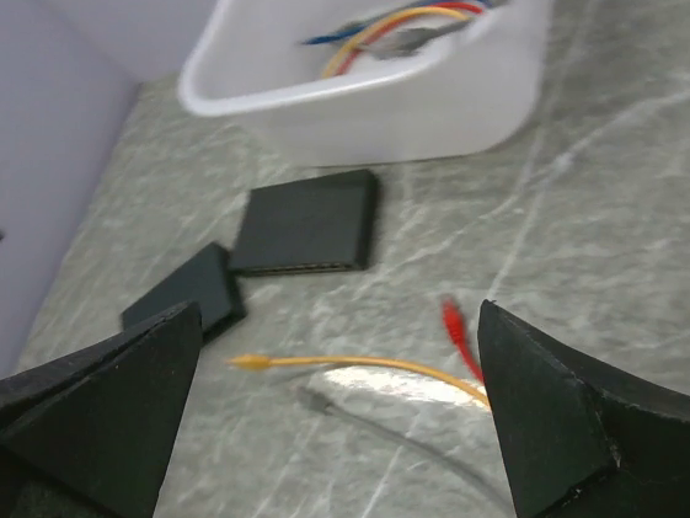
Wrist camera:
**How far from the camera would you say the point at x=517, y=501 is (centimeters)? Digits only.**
11.4

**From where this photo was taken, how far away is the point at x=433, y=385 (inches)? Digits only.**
14.9

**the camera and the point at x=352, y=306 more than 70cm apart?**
No

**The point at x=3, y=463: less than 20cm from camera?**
Yes

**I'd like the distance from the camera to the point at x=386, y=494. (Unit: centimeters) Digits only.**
36.2

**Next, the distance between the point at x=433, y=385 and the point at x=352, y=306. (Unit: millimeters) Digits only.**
109

